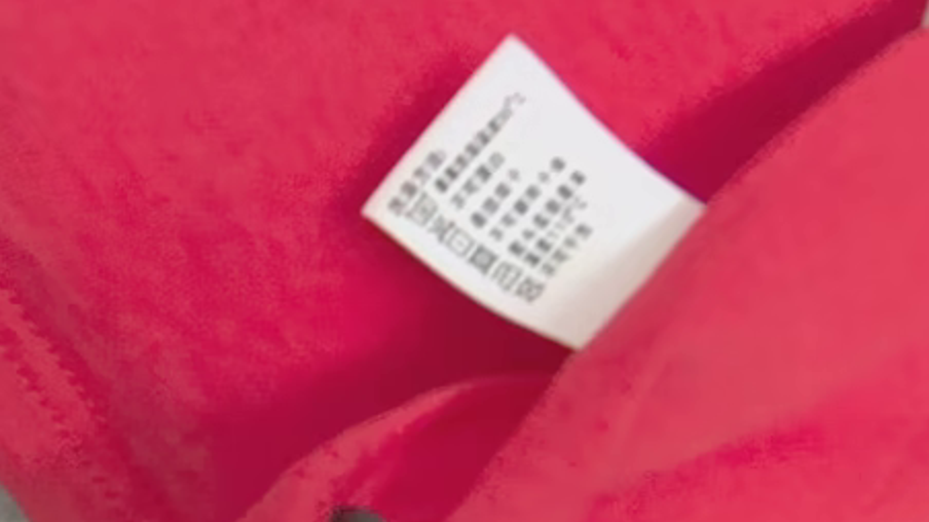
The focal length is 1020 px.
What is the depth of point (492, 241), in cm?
12.3
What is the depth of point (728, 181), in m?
0.134
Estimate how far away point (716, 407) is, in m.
0.135
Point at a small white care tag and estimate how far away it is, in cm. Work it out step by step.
Pixel: (523, 206)
Edges: (434, 122), (633, 292)
Size in the image = √((633 − 434)² + (292 − 122)²) = 262 px
Real size ≈ 3.3 cm
Distance from the camera = focal length × real size ÷ size in the image = 1020 × 3.3 ÷ 262 = 12.8 cm
